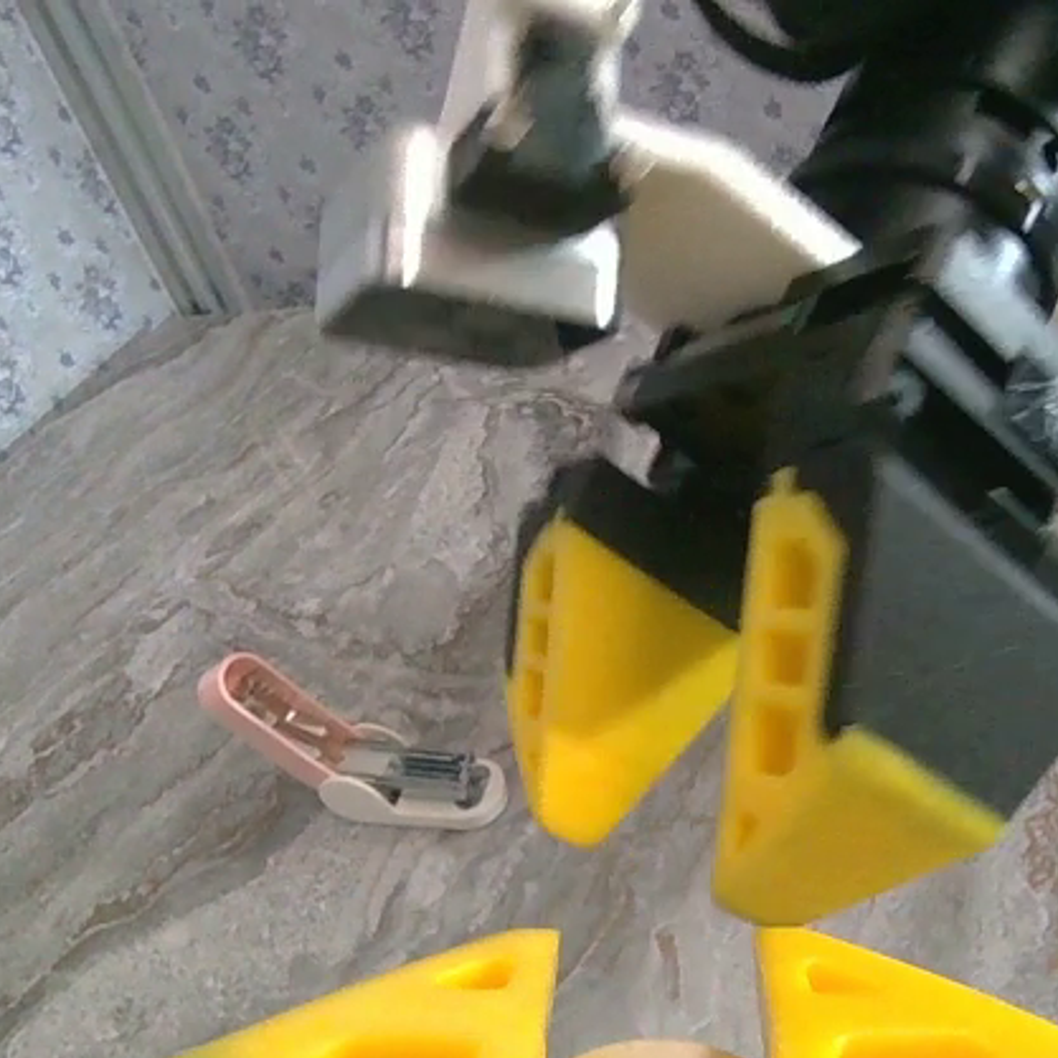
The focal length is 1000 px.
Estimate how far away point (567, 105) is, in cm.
13.8
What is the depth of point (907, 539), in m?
0.130
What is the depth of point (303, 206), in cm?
76.0
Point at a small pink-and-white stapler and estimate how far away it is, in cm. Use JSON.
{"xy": [351, 757], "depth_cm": 36.7}
